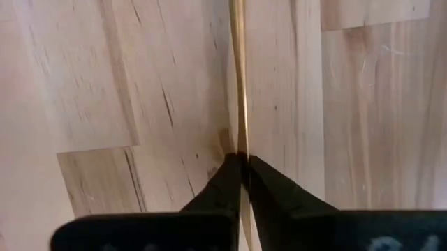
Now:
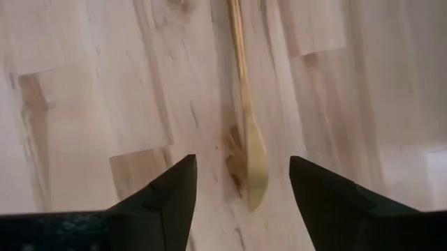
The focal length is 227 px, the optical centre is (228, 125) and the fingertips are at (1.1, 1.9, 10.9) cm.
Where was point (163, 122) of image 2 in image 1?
[125, 114]
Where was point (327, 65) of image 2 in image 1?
[386, 45]
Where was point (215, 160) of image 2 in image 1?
[194, 170]
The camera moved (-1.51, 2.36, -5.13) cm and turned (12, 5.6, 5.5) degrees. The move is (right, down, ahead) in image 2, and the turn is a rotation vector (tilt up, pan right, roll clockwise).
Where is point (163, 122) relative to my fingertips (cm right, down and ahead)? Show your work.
In image 1: (125, 114)
Lens distortion: small
With the camera's turn undone = (125, 114) rotated by (-12, -5.6, -5.5) degrees = (97, 174)
Parallax in x = 97 − 163 = -66 px
Pixels from centre = 97 − 228 = -131 px
Depth = (focal length × move right − pixels from centre × move ahead) / parallax = (227 × (-1.51) − (-131) × (-5.13)) / (-66) = (-342.77 − 672.03) / (-66) = -1014.8 / (-66) = 15.4 cm
Right of the camera = (x − centre x) × depth / focal length = (163 − 228) × 15.4 / 227 = -4.4 cm
Down from the camera = (y − centre y) × depth / focal length = (122 − 125) × 15.4 / 227 = -0.2 cm
From the fingertips = (right, down, depth) − fingertips = (-4.4, -0.2, 15.4) − (1.1, 1.9, 10.9) = (-5.5, -2.1, 4.5) cm
Between the fingers? no
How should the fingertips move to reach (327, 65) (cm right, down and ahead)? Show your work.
In image 1: (386, 45)
Lens distortion: small
With the camera's turn undone = (386, 45) rotated by (-12, -5.6, -5.5) degrees = (343, 86)
Parallax in y = 86 − 65 = 21 px
Pixels from centre = 86 − 125 = -39 px
Depth = (focal length × move down − pixels from centre × move ahead) / parallax = (227 × 2.36 − (-39) × (-5.13)) / 21 = (535.72 − 200.07) / 21 = 335.65 / 21 = 16.0 cm
Right of the camera = (x − centre x) × depth / focal length = (327 − 228) × 16.0 / 227 = 7.0 cm
Down from the camera = (y − centre y) × depth / focal length = (65 − 125) × 16.0 / 227 = -4.2 cm
From the fingertips = (right, down, depth) − fingertips = (7.0, -4.2, 16.0) − (1.1, 1.9, 10.9) = (5.9, -6.1, 5.1) cm
Between the fingers? no
